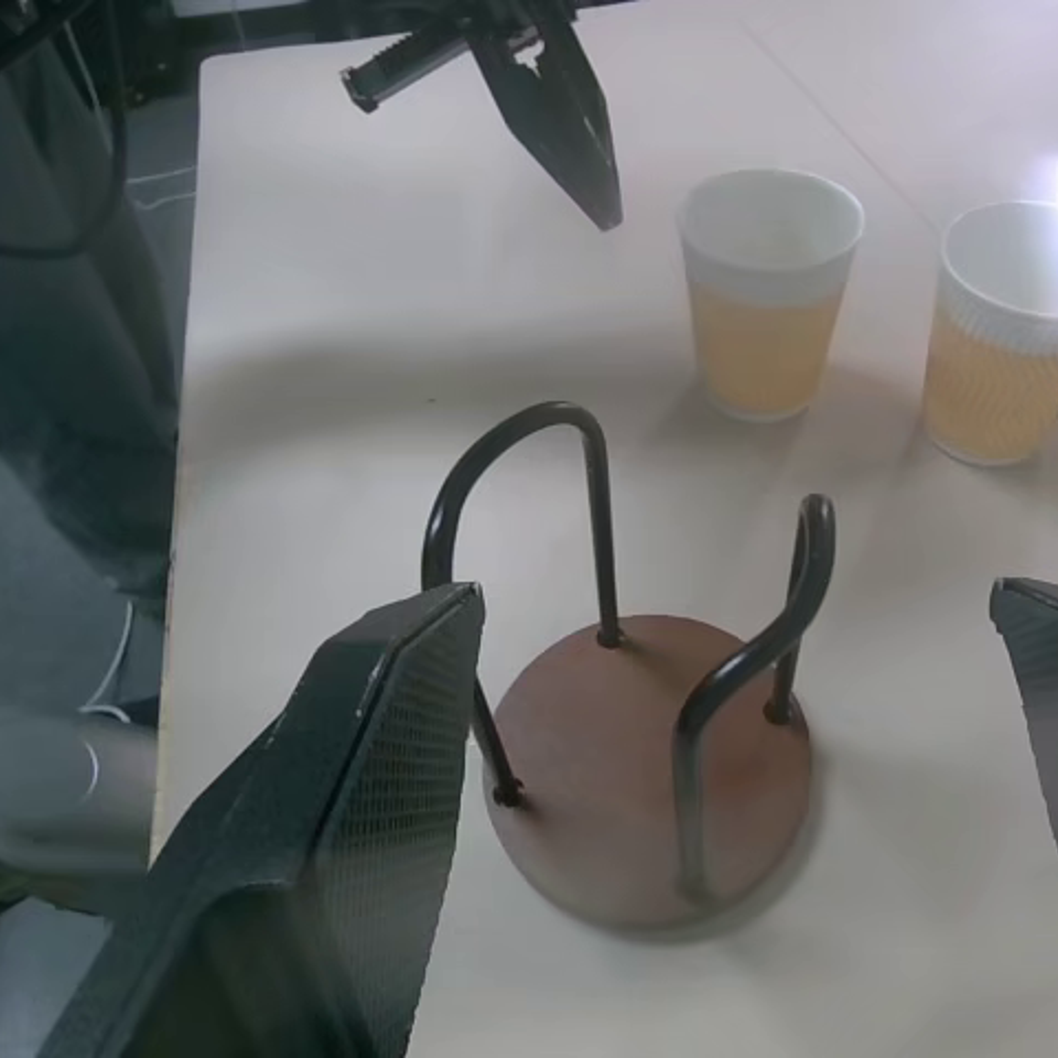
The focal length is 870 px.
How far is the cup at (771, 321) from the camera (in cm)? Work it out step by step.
True size ~ 10.0 cm
Opposite edges: (771, 170), (771, 419)
Size in the image = 419 - 170 = 249 px
Distance from the camera = focal length * true size / size in the image = 870 * 10.0 / 249 = 34.9 cm
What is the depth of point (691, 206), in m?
0.331
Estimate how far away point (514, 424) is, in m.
0.197
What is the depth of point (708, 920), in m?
0.245
